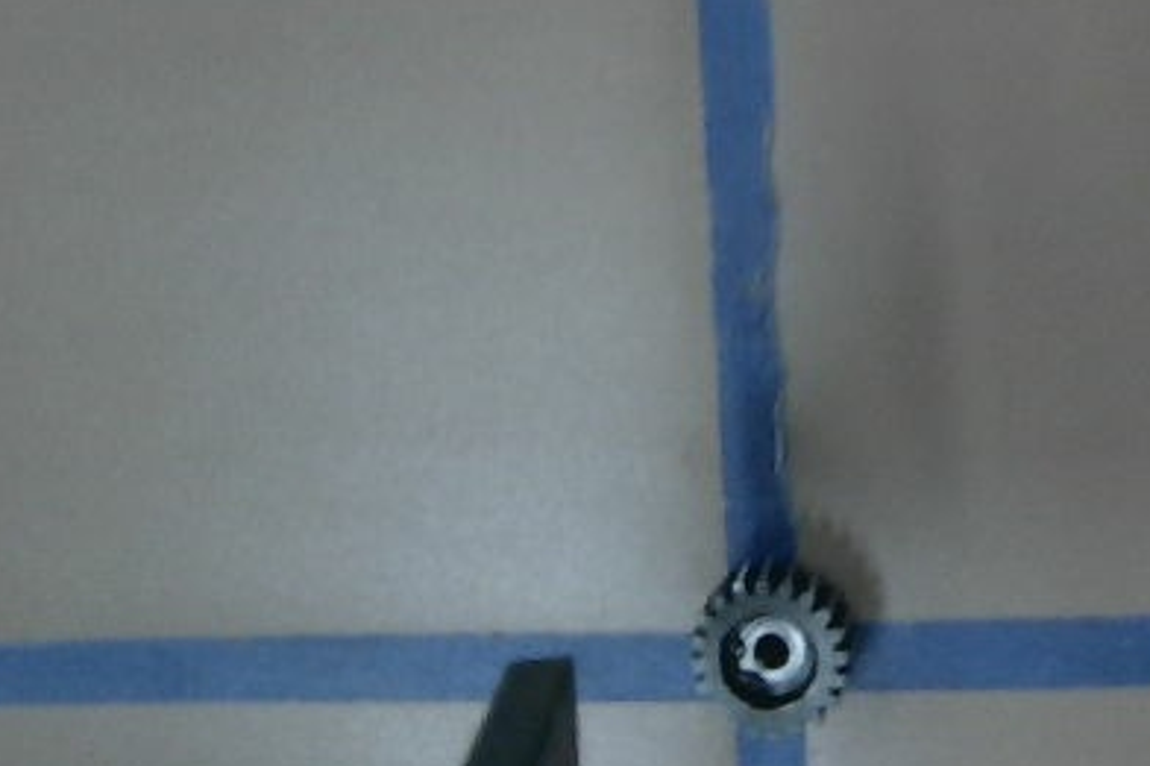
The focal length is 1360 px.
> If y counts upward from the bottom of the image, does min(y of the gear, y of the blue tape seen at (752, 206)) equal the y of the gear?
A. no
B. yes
B
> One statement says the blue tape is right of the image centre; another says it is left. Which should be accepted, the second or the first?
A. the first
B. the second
A
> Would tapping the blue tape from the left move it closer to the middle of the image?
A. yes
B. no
B
